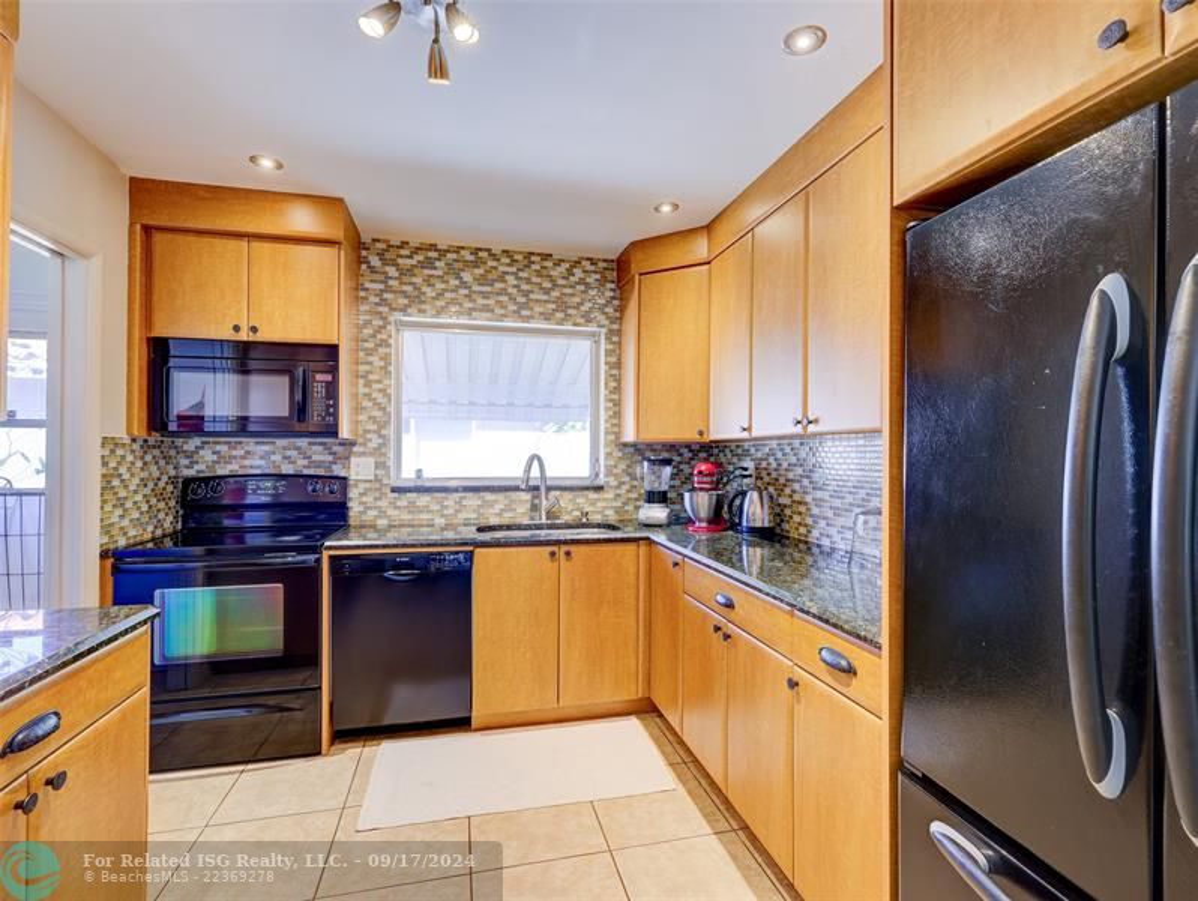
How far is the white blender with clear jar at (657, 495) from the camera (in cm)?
314.3
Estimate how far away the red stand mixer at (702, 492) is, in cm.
281.2
